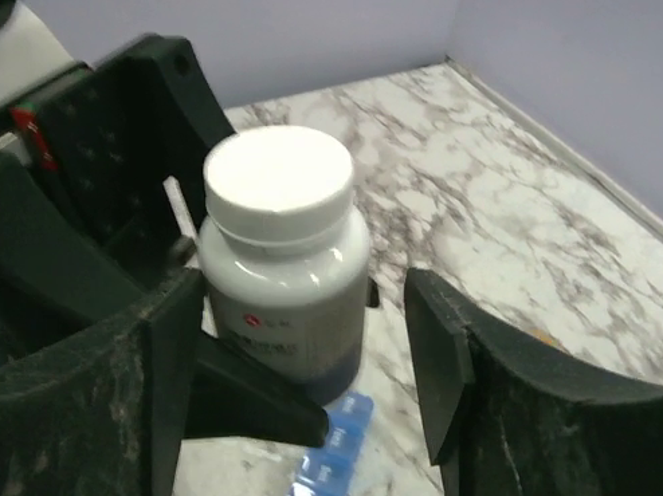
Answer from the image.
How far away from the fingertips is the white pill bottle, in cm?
about 2.4 centimeters
